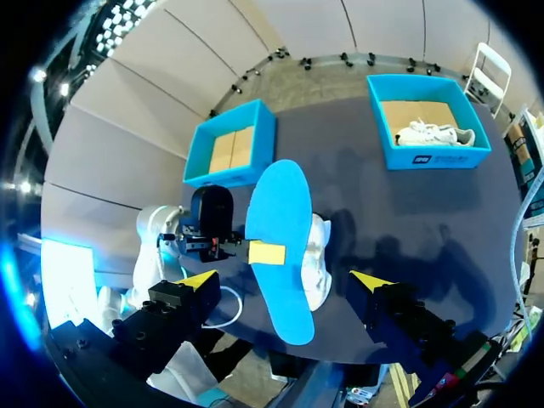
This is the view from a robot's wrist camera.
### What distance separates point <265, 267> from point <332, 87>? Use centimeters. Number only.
195.1

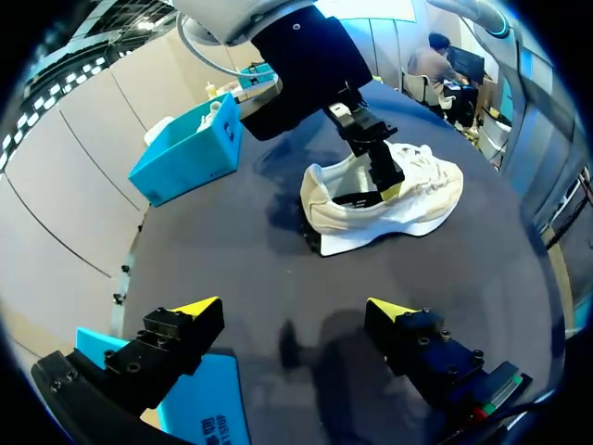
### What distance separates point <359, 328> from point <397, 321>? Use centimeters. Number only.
17.4

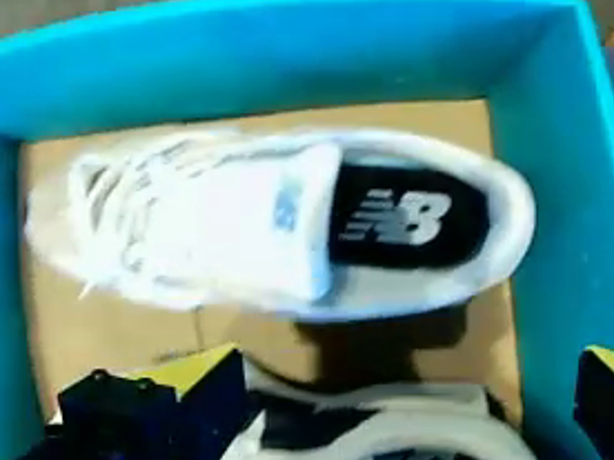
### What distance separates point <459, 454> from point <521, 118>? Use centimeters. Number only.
20.4

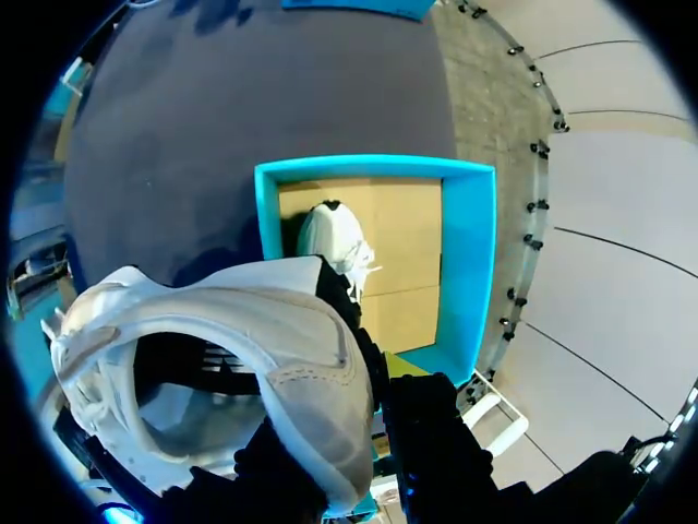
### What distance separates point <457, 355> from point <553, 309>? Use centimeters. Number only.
157.4

